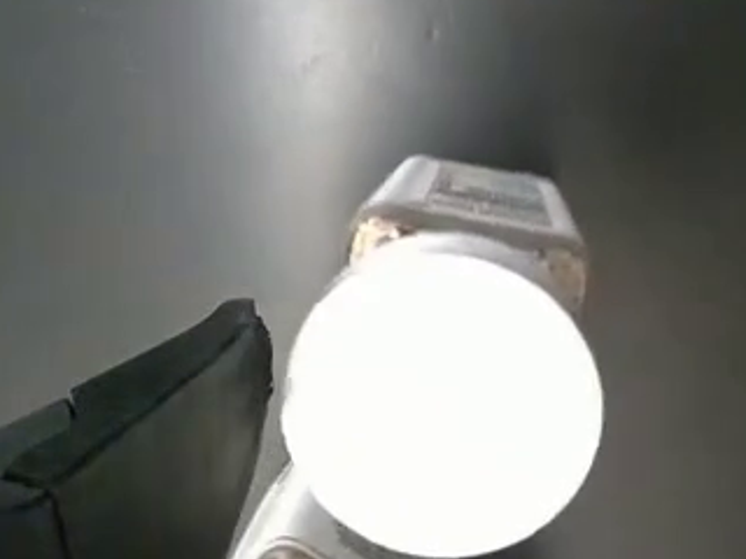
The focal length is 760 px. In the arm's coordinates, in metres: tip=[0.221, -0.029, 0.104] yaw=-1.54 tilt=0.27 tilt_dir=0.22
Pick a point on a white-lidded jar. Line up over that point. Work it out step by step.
White-lidded jar: pixel (441, 392)
Going straight down, the gripper lands at: (531, 307)
Error right in the image: about -0.016 m
Error up in the image: about -0.015 m
Image right, in the arm's axes = (cos(yaw), sin(yaw)) = (cos(-1.54), sin(-1.54)) = (0.031, -1.000)
Image up, in the arm's axes = (-sin(yaw), cos(yaw)) = (1.000, 0.031)
Move = error right * image right + error up * image up = -0.016 * (0.031, -1.000) + (-0.015) * (1.000, 0.031) = (-0.015, 0.016) m
Goal = tip + move = (0.221, -0.029) + (-0.015, 0.016) = (0.206, -0.013) m
Distance to move = sqrt((-0.015)^2 + 0.016^2) = 0.022 m
Lined up before the move (within 0.02 m)? 0.022 >= 0.02, so no
